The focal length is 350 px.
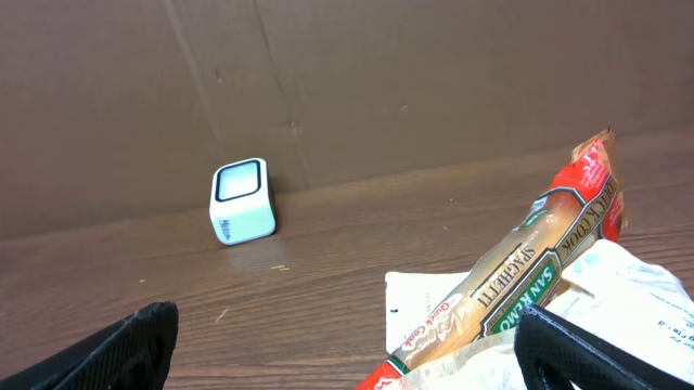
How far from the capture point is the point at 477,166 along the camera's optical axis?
22.83 inches

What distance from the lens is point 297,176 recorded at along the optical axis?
2.146 feet

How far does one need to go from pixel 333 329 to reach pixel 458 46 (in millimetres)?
437

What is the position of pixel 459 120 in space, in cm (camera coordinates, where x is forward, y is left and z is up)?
(57.2, -18.8, 11.8)

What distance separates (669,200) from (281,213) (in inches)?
20.06

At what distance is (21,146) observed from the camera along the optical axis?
705 mm

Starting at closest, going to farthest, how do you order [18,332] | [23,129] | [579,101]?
[18,332]
[579,101]
[23,129]

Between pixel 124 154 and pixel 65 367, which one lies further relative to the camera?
pixel 124 154

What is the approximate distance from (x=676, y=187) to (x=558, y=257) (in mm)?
302

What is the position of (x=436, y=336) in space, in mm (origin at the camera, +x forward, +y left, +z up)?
(207, -55, -85)

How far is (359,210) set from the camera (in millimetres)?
538

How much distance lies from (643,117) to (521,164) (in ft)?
0.639

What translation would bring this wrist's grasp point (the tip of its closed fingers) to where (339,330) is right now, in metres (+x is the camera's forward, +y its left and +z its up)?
(0.238, 0.003, -0.096)

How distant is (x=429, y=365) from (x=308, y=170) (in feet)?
1.582

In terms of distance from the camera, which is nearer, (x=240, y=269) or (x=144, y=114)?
(x=240, y=269)

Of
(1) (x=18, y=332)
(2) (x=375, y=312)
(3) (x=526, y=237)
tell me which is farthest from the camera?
(1) (x=18, y=332)

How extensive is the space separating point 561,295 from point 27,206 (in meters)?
1.006

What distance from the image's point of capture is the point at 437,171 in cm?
59.8

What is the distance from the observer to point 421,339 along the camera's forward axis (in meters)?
0.208

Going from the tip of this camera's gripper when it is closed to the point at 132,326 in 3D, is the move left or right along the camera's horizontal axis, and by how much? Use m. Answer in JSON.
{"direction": "left", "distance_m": 0.047}

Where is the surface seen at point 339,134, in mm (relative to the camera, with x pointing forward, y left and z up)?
(608, 6, 101)

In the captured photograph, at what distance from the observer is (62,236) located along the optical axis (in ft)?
2.407

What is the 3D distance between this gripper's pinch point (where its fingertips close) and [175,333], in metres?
0.047

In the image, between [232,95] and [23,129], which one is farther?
[23,129]

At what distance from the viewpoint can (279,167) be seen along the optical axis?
65.1 centimetres

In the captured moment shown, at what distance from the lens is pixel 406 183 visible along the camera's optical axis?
0.583 metres

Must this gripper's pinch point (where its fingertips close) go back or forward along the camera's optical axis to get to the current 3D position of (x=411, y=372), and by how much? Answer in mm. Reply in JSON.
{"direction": "forward", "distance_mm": 100}
